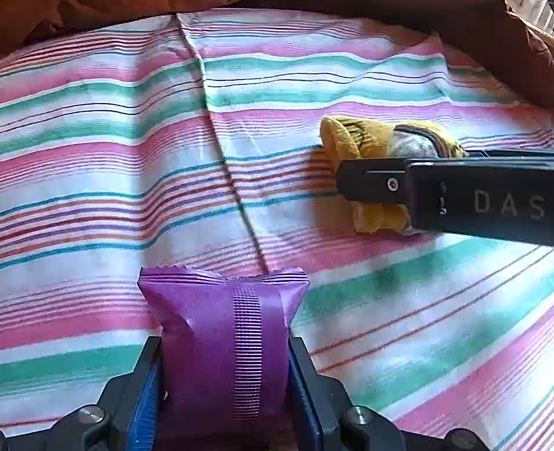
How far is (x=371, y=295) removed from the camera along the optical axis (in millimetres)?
149

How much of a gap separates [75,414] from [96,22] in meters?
0.298

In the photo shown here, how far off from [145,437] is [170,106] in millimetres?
181

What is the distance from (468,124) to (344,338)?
230 millimetres

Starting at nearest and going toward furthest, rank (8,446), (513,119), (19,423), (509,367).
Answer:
(8,446), (19,423), (509,367), (513,119)

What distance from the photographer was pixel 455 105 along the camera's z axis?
280mm

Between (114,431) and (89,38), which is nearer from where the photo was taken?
(114,431)

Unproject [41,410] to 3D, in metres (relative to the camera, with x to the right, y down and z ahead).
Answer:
(-0.083, 0.067, 0.097)

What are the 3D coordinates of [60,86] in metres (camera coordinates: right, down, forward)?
(-0.143, -0.099, 0.201)

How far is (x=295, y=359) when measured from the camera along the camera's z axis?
100mm

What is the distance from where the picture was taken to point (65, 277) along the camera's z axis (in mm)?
129

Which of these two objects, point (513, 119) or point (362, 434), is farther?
point (513, 119)

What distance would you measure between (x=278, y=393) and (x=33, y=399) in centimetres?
9.1

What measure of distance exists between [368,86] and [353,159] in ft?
0.403

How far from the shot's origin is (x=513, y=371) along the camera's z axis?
0.462ft

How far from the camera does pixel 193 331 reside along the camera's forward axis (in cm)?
9.4

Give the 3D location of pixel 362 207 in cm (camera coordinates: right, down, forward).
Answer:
(3.9, -0.9, 16.0)

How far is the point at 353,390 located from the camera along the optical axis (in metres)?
0.123

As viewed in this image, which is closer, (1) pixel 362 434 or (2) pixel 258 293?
(1) pixel 362 434

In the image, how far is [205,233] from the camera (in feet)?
0.498

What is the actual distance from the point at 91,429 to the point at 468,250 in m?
0.192

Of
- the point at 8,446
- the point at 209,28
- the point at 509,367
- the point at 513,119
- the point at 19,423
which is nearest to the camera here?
the point at 8,446

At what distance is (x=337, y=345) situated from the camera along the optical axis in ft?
0.434
